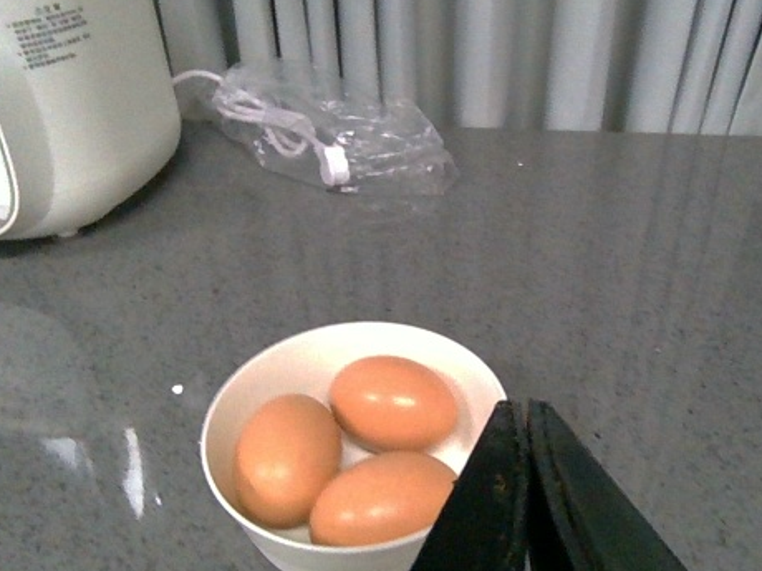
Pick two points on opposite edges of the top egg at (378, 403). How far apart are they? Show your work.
True size ≈ 5.4 cm
Edges: (330, 403), (456, 403)
Apparent size = 456 − 330 = 126 px
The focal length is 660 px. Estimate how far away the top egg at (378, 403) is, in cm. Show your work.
Depth = focal length × true size / apparent size = 660 × 5.4 / 126 = 28.3 cm
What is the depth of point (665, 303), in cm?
40.7
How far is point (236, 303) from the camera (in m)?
0.395
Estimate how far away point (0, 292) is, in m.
0.398
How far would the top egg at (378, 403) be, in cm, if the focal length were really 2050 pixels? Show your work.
Depth = focal length × true size / apparent size = 2050 × 5.4 / 126 = 87.9 cm
